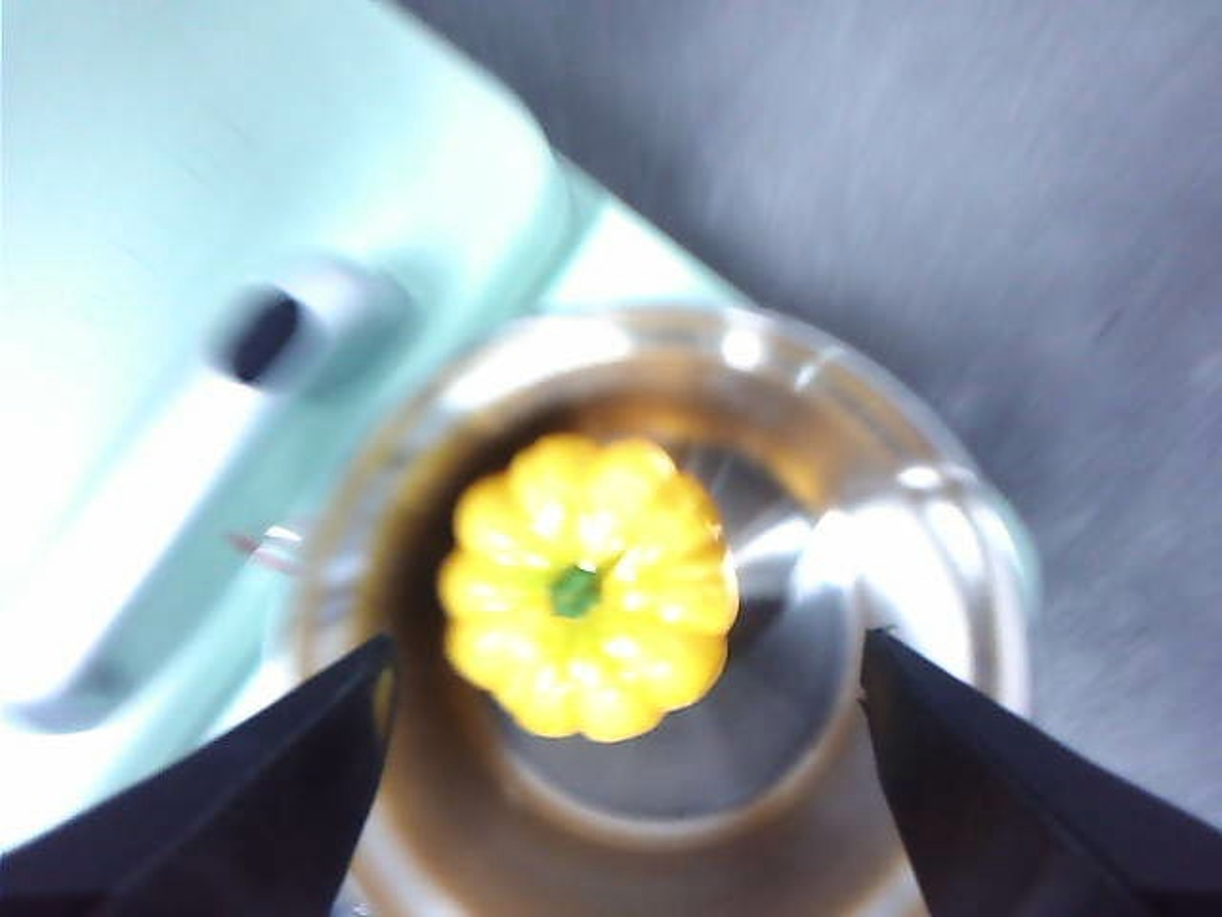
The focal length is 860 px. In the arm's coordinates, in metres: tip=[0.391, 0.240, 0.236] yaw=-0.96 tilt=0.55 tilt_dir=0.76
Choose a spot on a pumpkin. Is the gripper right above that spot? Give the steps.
Pumpkin: at (587, 608)
Spot straight below the gripper: (659, 638)
Gap right in the image ≈ -0.018 m
Gap up in the image ≈ 0.006 m
Image right, in the arm's axes = (cos(yaw), sin(yaw)) = (cos(-0.96), sin(-0.96)) = (0.574, -0.819)
Image up, in the arm's axes = (-sin(yaw), cos(yaw)) = (0.819, 0.574)
Move = gap right × image right + gap up × image up = -0.018 × (0.574, -0.819) + 0.006 × (0.819, 0.574) = (-0.005, 0.018) m
Goal = tip + move = (0.391, 0.240) + (-0.005, 0.018) = (0.386, 0.258) m
Length of the move = √((-0.005)² + 0.018²) = 0.019 m
Lined up (within 0.02 m)? 0.019 < 0.02, so yes
